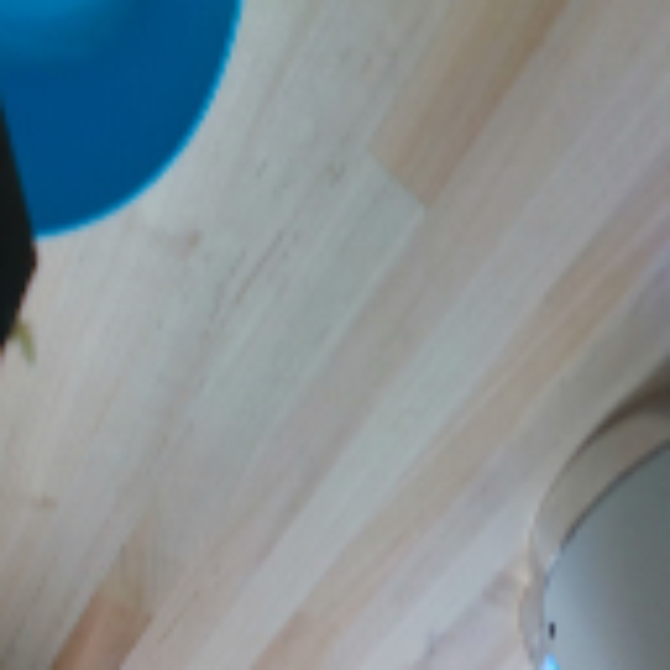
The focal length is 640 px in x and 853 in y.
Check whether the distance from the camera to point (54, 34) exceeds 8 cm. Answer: yes
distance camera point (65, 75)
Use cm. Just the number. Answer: 18
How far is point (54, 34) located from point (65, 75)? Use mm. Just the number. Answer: 10
